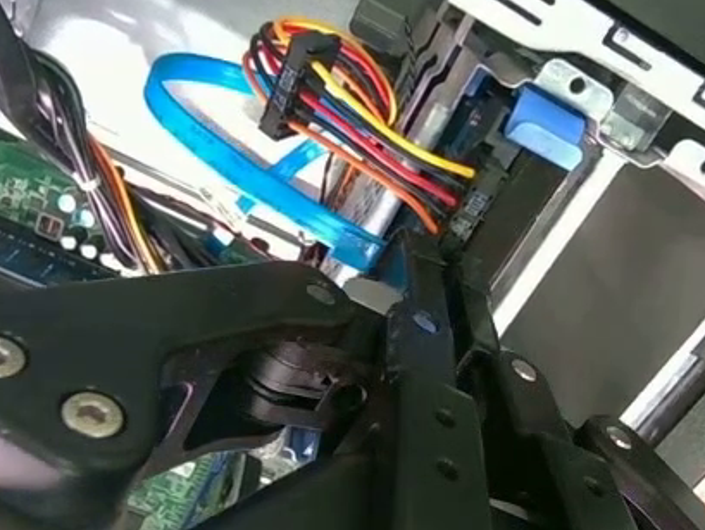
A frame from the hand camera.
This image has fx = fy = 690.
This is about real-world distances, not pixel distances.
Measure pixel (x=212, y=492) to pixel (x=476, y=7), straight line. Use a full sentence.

The distance separating pixel (x=212, y=492) and pixel (x=476, y=7) is roughly 0.286 meters.

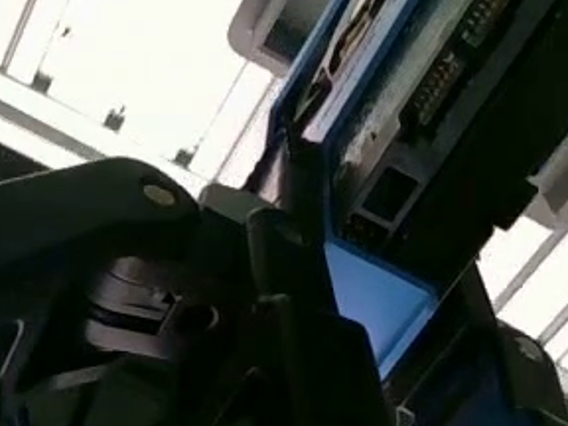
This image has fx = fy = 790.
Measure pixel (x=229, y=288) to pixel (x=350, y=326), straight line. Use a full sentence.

The distance separating pixel (x=229, y=288) and pixel (x=350, y=326) is roughly 0.023 meters.

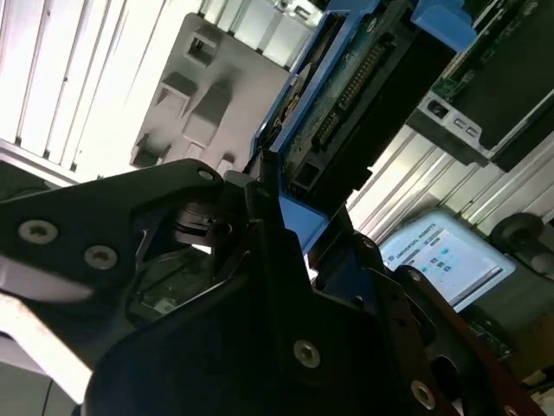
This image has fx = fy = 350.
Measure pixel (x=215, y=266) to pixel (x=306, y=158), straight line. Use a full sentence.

The distance separating pixel (x=215, y=266) and pixel (x=306, y=158) is roughly 0.051 meters.

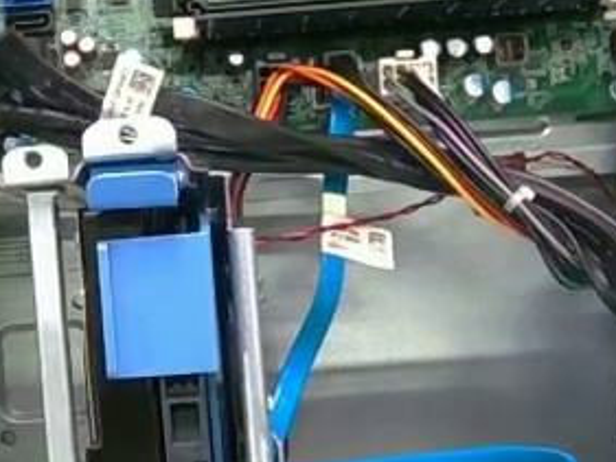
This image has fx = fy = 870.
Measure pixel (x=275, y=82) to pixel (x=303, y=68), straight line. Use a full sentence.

The distance separating pixel (x=275, y=82) and pixel (x=303, y=68) is roughly 0.010 meters.

